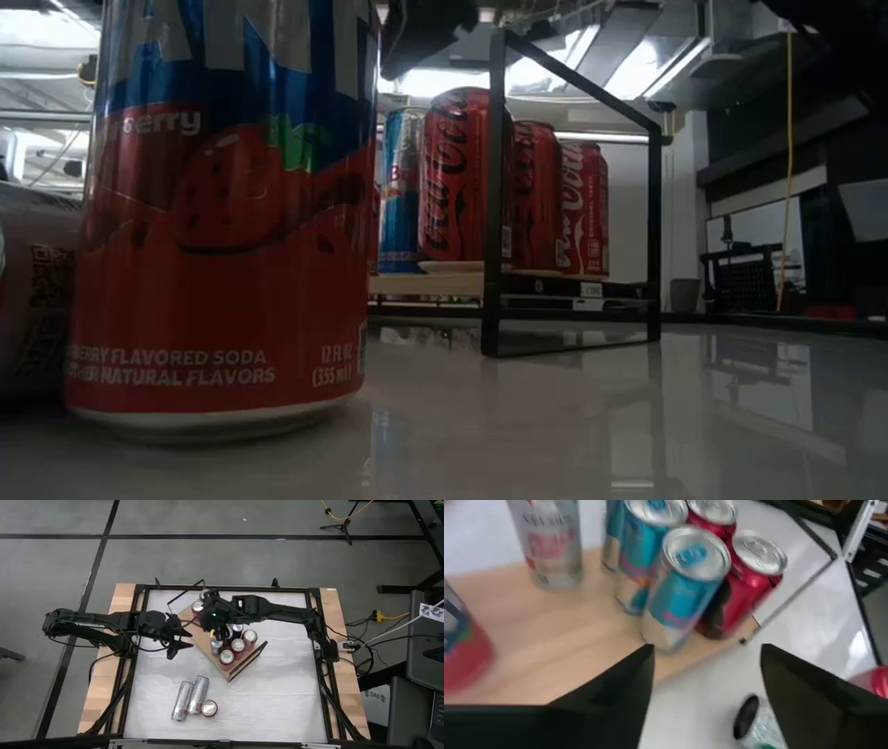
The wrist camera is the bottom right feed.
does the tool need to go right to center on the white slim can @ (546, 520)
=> Nope
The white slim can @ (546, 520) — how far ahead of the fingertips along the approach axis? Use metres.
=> 0.124
